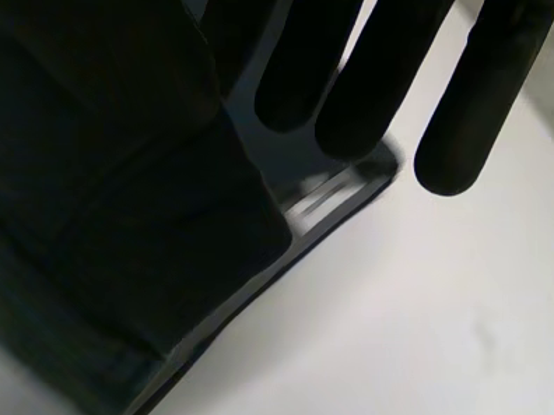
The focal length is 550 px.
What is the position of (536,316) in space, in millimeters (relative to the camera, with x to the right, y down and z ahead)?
(199, 83, 426)

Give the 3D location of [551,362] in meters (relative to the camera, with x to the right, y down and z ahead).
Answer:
(0.202, 0.114, 0.408)

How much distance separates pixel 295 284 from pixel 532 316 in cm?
22.5

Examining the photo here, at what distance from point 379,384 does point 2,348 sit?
18.8 cm

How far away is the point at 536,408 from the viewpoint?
369mm

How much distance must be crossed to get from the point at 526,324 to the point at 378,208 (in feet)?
0.492

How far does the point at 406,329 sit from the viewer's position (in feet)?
1.088

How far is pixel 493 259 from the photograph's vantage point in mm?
430

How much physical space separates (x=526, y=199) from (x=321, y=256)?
11.77 inches

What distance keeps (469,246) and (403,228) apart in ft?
0.235

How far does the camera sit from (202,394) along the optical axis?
0.778 ft

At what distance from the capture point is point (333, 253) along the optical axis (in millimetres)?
327

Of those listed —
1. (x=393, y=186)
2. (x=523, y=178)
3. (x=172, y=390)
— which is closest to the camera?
(x=172, y=390)

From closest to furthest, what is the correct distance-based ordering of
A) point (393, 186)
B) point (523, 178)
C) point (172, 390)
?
point (172, 390), point (393, 186), point (523, 178)

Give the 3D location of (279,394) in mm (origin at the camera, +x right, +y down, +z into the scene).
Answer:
(1, 86, 259)

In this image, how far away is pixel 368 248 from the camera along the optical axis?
1.140 feet

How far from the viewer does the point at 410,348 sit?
1.069ft

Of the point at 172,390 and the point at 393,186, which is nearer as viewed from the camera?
the point at 172,390

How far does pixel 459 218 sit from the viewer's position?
0.430m

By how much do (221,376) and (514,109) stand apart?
52.4 centimetres

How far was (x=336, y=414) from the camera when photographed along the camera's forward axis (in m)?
0.273

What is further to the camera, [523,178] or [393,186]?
[523,178]
